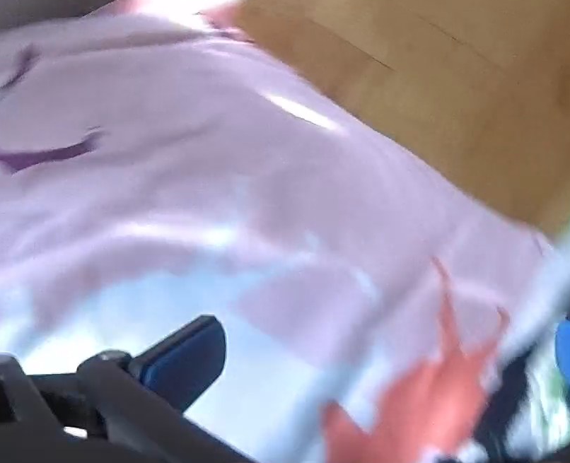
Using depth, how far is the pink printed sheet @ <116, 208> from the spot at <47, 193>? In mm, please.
32 mm

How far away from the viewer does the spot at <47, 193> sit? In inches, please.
8.3 in

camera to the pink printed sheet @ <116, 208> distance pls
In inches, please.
8.8 in

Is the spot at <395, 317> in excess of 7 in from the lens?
yes

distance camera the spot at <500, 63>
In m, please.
0.363 m

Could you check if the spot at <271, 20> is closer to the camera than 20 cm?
no

